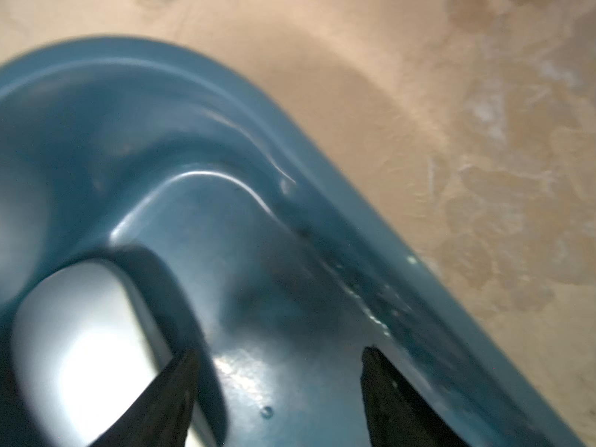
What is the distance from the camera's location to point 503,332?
13.1 centimetres

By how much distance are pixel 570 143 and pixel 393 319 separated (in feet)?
0.373

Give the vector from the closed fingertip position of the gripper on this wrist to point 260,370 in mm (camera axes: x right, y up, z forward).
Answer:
(-12, -17, 27)

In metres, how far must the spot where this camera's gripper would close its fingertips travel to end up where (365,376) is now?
0.032

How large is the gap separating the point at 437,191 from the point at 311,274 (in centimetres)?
7.0

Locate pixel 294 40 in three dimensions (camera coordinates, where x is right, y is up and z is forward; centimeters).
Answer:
(-0.2, 7.9, 11.5)

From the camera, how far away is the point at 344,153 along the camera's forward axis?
12.0 cm

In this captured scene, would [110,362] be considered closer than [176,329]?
Yes

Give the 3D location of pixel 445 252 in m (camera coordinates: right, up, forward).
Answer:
(0.070, -0.013, 0.126)

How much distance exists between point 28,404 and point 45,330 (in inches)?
1.12

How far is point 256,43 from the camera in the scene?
0.374 ft

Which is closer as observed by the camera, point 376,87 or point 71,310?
point 71,310

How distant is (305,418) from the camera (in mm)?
125

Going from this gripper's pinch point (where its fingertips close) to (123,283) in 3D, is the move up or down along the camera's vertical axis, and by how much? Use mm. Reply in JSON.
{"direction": "up", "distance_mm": 26}

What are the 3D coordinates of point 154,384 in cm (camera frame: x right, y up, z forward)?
(-4.3, -4.4, 7.2)

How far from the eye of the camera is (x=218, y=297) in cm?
11.8

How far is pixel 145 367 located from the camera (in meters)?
0.096

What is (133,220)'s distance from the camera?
11.0cm

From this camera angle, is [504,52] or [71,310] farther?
[504,52]

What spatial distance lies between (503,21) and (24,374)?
0.250 metres

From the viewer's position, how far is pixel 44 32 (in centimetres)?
10.7

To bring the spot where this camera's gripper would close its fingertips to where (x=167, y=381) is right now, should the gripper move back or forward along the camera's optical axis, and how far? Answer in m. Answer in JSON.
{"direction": "back", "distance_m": 0.022}

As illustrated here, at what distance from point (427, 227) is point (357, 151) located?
0.156ft

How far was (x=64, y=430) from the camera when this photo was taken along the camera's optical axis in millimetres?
94

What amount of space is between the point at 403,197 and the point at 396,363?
0.074 m
